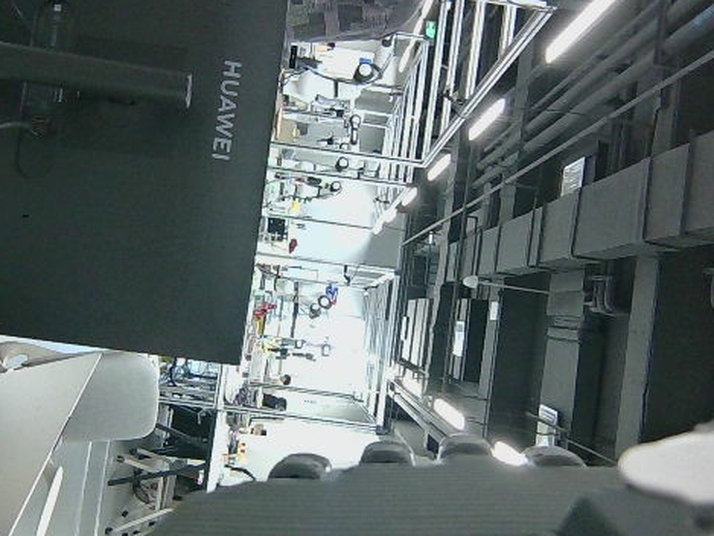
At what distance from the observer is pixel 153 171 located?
740 millimetres

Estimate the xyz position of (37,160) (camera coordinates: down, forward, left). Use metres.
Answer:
(-0.114, 0.734, 0.338)

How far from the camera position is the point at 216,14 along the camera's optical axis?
2.440 ft

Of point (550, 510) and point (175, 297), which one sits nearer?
point (550, 510)

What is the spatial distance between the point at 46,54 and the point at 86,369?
1.343 feet

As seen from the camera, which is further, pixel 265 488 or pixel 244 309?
pixel 244 309

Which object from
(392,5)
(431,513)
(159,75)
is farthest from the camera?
(392,5)

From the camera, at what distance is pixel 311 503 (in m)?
0.105

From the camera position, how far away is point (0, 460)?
2.602 ft

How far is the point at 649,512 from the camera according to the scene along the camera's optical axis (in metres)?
0.081

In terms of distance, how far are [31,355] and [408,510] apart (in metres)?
1.151

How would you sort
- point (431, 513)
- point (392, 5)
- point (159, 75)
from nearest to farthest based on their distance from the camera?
point (431, 513), point (159, 75), point (392, 5)

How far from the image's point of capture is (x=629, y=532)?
7.7 centimetres

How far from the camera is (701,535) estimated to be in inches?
2.97

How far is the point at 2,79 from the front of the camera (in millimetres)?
709

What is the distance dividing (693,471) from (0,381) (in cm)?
96.2

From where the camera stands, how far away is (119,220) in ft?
2.423

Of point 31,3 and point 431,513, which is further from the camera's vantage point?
point 31,3

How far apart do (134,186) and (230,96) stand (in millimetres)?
139

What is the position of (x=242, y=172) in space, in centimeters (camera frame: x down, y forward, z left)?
(-10.1, 74.5, 12.1)

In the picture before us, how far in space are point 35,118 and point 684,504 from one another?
0.765 metres

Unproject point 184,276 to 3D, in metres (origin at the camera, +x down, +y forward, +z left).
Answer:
(0.009, 0.743, 0.183)

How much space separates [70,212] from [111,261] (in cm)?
6.7
